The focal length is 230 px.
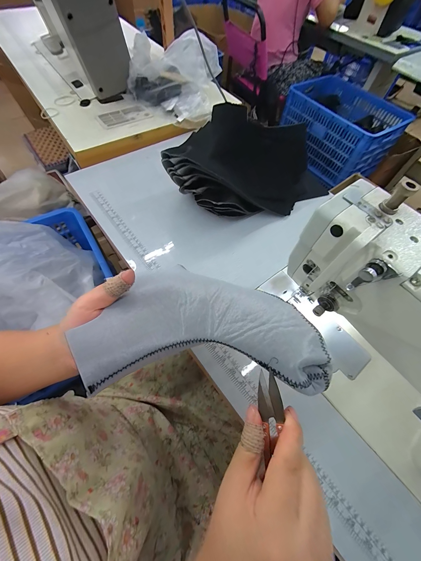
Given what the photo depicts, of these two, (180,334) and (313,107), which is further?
(313,107)

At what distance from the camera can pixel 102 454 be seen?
27.7 centimetres

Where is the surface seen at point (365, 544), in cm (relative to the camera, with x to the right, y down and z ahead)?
(19.3, 33.0, 28.2)

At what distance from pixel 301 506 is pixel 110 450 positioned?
0.247 metres

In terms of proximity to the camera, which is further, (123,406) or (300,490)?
(123,406)

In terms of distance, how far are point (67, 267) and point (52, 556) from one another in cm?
42.0

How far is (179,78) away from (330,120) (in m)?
0.944

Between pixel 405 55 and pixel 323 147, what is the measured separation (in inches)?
23.51

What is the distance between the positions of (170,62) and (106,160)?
1.162 feet

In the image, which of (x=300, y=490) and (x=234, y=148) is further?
(x=234, y=148)

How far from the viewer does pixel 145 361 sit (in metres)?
0.207

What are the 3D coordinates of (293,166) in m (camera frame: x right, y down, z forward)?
(0.195, -0.269, 0.530)

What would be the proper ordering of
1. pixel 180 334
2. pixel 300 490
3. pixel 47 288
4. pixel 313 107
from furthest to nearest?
1. pixel 313 107
2. pixel 47 288
3. pixel 180 334
4. pixel 300 490

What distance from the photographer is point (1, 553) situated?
0.516ft

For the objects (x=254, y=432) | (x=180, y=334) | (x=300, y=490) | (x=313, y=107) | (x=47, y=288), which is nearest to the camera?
(x=300, y=490)

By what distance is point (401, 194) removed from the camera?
22.2cm

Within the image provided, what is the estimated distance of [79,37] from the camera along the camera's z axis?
574 millimetres

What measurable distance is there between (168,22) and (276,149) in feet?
2.109

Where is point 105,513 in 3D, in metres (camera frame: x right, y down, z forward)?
(-0.091, 0.202, 0.195)

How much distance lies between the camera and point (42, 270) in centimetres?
42.8

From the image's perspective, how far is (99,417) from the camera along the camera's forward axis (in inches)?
13.20

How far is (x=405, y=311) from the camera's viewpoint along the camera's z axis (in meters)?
0.221

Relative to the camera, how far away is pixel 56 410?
26.5 cm
